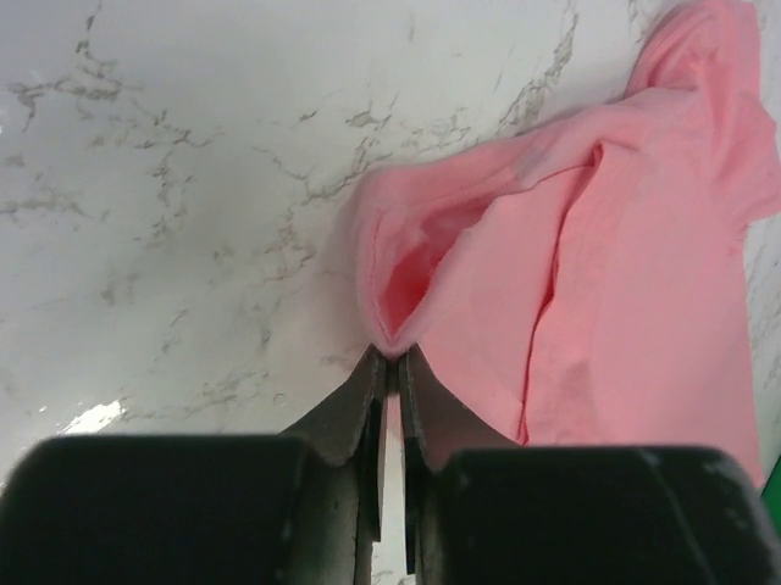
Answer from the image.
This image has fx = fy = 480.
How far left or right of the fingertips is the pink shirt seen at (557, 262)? Maybe 3.4 inches right.
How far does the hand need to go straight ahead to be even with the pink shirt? Approx. 3.6 inches.
